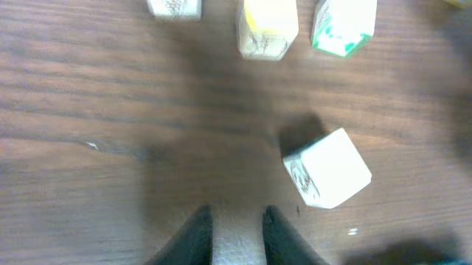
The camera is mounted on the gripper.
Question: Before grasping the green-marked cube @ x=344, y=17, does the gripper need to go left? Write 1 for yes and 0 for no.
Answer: 0

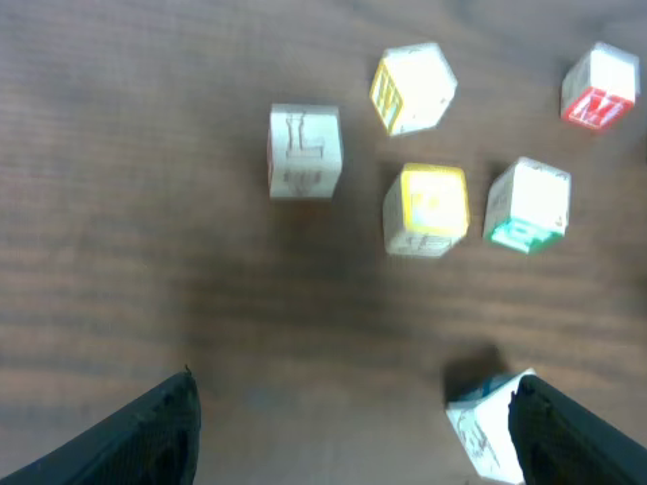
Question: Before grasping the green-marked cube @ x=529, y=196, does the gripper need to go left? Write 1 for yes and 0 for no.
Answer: 0

